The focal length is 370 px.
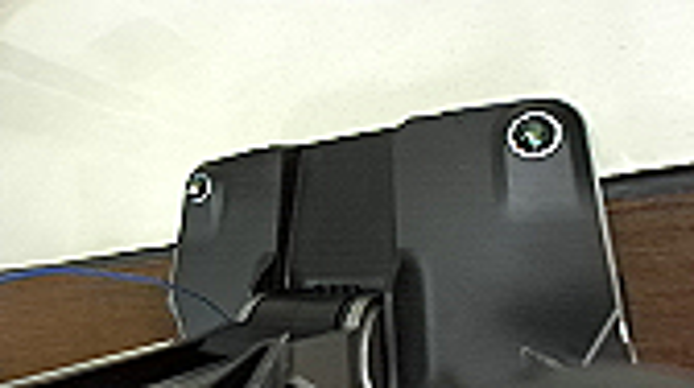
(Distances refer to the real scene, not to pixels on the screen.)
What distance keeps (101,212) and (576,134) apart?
1399 mm

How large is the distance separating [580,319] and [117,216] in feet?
4.288

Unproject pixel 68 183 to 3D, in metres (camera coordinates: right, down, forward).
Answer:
(-1.038, -0.038, 1.392)

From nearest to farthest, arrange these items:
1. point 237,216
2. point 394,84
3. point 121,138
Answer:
point 237,216
point 394,84
point 121,138

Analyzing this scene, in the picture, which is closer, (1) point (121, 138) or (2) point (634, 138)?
(2) point (634, 138)

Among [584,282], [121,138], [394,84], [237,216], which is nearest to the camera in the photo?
[584,282]

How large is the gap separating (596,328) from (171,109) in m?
1.203

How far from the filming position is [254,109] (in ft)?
3.340

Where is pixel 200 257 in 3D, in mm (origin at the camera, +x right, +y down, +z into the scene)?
(-252, 112, 646)

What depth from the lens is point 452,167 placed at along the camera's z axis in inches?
18.69

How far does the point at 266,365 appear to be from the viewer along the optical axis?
0.411 ft

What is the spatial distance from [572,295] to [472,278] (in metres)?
0.100

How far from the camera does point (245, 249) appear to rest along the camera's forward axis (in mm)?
600

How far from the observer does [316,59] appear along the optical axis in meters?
0.945

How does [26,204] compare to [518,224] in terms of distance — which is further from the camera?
[26,204]

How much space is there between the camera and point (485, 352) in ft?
1.358

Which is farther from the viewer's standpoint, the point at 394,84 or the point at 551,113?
the point at 394,84

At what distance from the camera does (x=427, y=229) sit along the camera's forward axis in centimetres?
46.9

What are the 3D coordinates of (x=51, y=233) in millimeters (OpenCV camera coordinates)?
(-1109, 149, 1403)

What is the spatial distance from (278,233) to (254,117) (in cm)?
52.9

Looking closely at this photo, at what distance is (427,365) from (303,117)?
2.212 feet

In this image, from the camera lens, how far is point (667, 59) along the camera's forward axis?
2.050ft

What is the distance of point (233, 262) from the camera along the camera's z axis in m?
0.607
